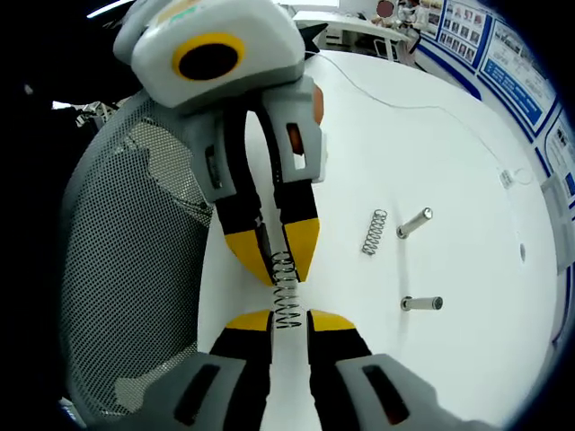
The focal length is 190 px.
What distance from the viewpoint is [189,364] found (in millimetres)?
44

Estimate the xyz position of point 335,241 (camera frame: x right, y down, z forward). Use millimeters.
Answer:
(47, 21, 197)

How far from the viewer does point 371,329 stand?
159mm

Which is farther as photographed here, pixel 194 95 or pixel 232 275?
pixel 232 275

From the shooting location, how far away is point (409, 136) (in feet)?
0.84

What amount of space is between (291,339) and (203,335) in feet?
0.32

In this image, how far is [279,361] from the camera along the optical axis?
153 mm

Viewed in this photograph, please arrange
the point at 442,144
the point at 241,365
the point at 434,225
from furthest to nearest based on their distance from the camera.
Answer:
1. the point at 442,144
2. the point at 434,225
3. the point at 241,365

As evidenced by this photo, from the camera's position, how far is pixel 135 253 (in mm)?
163

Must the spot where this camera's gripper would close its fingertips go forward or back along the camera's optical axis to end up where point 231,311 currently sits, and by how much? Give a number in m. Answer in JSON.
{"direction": "forward", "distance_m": 0.049}

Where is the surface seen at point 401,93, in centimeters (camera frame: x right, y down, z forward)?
(26.0, -30.3, 31.6)

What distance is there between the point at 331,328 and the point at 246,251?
0.218 feet

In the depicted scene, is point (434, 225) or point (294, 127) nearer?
point (294, 127)

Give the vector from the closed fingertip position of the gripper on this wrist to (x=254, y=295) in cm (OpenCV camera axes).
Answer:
(-4.1, 1.3, 5.5)

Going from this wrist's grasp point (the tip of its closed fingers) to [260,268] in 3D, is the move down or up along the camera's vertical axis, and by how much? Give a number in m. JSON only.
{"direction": "up", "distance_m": 0.032}

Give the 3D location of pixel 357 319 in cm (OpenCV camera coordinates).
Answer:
(6.6, 9.8, 16.5)

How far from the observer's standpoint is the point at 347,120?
0.27m

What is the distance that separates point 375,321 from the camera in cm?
16.2

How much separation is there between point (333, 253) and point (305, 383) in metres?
0.14

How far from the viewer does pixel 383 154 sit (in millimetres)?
240

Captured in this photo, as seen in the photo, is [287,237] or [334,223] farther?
[334,223]

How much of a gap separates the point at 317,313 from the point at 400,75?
635 mm

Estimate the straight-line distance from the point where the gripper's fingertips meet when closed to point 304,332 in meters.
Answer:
0.06

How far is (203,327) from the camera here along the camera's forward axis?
0.551 ft

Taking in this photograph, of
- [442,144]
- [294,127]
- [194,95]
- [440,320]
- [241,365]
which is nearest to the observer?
[241,365]

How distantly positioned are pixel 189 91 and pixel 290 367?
229 mm

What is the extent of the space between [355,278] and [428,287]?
0.312 feet
